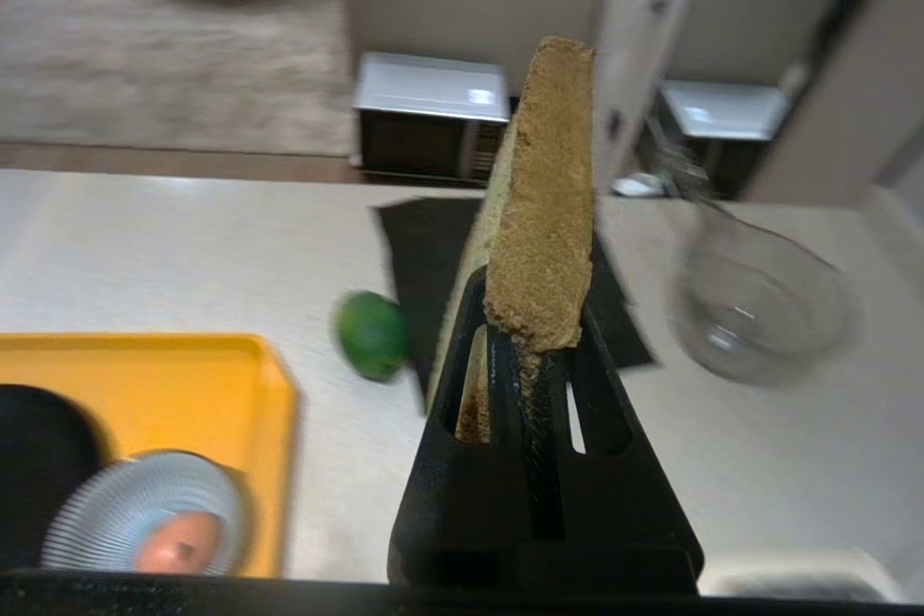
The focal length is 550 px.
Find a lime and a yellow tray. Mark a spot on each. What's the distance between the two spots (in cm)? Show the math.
Lime: at (370, 322), depth ≈ 49.2 cm
Yellow tray: at (191, 392), depth ≈ 49.2 cm
Difference across the image ≈ 17.2 cm
Depth difference = 49.2 - 49.2 = 0.0 cm
Distance = √(difference across the image² + depth difference²) = √(17.2² + 0.0²) = 17.2 cm
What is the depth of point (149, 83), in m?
2.092
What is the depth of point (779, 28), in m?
1.997
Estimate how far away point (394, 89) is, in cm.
176.9
